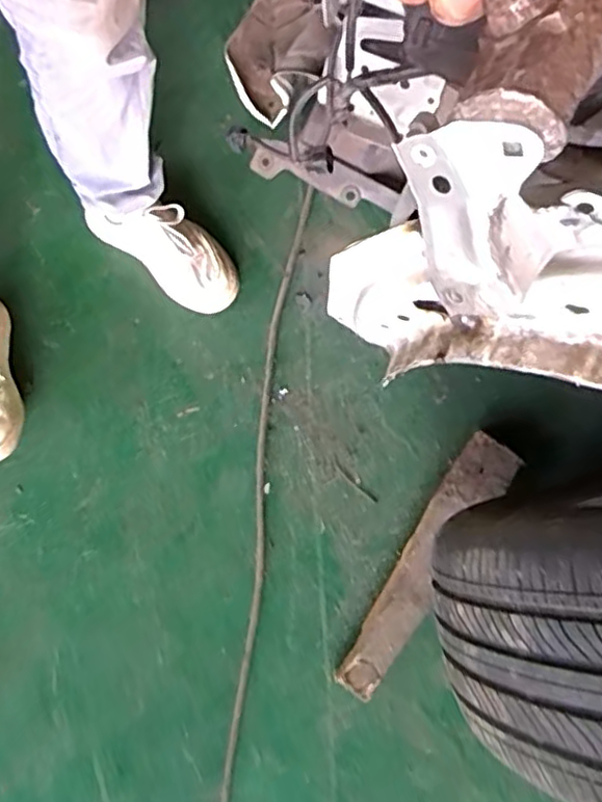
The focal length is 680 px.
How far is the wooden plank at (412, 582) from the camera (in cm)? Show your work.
Opposite edges: (500, 443), (344, 687)
Physical size: about 38.8 cm
Apparent size = sqrt((500 - 344)^2 + (687 - 443)^2) = 290 px
Distance = focal length * physical size / apparent size = 680 * 38.8 / 290 = 91.0 cm
